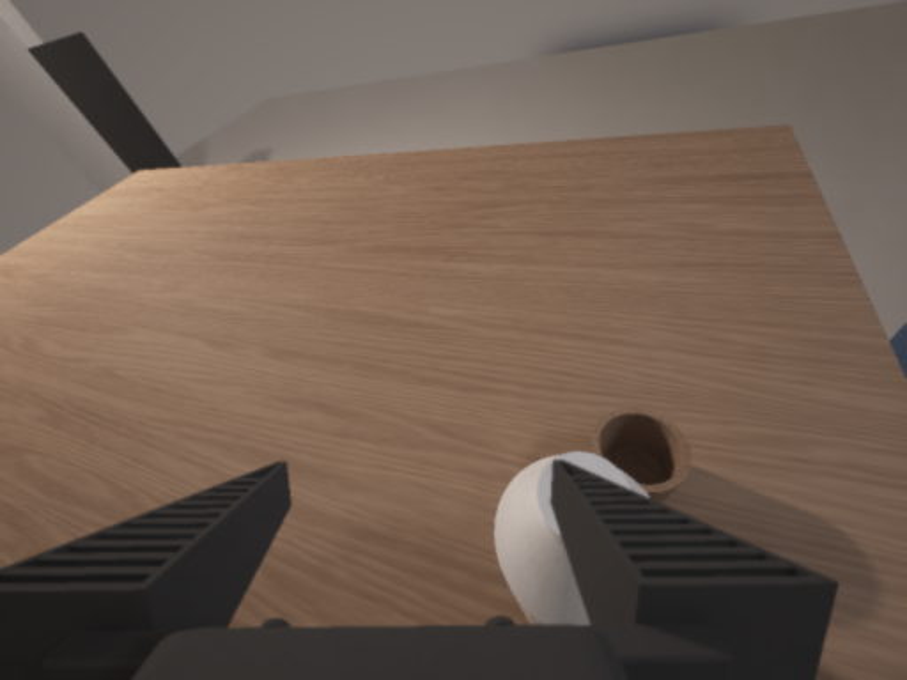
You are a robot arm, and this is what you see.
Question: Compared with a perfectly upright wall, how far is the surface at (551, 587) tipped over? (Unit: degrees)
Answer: 36

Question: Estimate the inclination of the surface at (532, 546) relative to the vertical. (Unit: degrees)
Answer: 36

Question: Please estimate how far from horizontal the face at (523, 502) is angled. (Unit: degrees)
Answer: 54

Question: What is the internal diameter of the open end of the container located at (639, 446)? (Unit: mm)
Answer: 47

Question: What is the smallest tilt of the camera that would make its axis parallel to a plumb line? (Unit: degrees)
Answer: 43

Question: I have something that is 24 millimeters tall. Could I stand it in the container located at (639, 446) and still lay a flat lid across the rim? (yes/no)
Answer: Yes.

